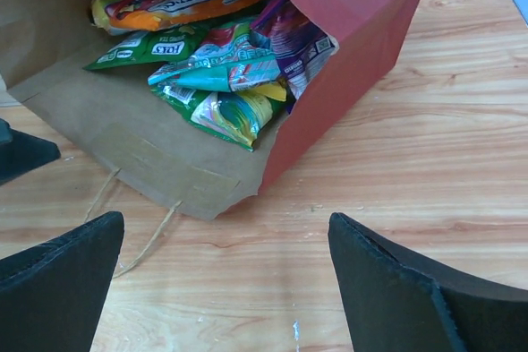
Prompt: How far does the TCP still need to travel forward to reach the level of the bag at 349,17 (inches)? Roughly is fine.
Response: 3 inches

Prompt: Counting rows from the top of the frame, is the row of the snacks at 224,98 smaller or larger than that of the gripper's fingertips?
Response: smaller

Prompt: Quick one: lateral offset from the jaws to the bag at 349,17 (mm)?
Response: 59 millimeters right

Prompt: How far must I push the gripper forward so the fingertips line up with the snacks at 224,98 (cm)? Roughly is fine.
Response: 20 centimeters

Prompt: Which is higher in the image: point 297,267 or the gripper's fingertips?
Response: the gripper's fingertips

